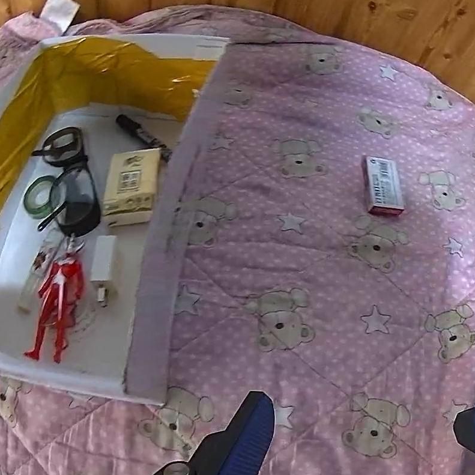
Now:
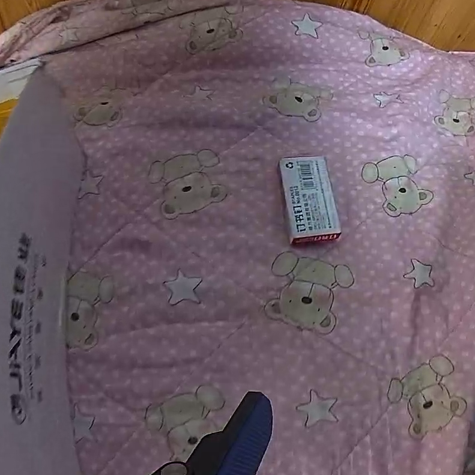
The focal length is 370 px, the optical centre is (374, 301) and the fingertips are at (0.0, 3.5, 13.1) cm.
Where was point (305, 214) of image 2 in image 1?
[381, 193]
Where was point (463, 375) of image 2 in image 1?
out of view
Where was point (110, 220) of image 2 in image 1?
[238, 168]
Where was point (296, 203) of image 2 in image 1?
[376, 185]
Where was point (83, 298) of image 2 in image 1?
[210, 213]
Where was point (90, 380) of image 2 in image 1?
[203, 270]
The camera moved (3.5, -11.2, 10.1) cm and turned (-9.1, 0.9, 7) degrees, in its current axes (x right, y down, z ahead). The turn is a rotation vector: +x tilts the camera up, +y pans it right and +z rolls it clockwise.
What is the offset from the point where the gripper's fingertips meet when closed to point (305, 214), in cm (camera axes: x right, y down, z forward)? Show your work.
Same point in image 1: (381, 193)
Lens distortion: small
With the camera's turn undone = (381, 193) rotated by (9.1, -0.9, -7) degrees = (358, 126)
Parallax in y = 126 - 214 = -88 px
Pixels from centre = 126 - 301 = -175 px
Depth = (focal length × move down - pixels from centre × move ahead) / parallax = (370 × (-11.2) - (-175) × 10.1) / (-88) = (-4144 - (-1767.5)) / (-88) = -2376.5 / (-88) = 27.0 cm
Right of the camera ≈ -5.2 cm
Down from the camera ≈ -6.5 cm
From the fingertips = (right, down, depth) - fingertips = (-5.2, -6.5, 27.0) - (0.0, 3.5, 13.1) = (-5.2, -10.0, 13.9) cm
Would the fingertips close on that exact spot? no
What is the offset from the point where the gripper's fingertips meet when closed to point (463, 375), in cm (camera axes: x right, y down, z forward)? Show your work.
Same point in image 1: out of view, so can't triangulate
Depth ≈ 28.3 cm
Right of the camera ≈ 7.1 cm
Down from the camera ≈ 5.8 cm
From the fingertips = (right, down, depth) - fingertips = (7.1, 5.8, 28.3) - (0.0, 3.5, 13.1) = (7.1, 2.3, 15.2) cm
Would the fingertips close on that exact spot? no
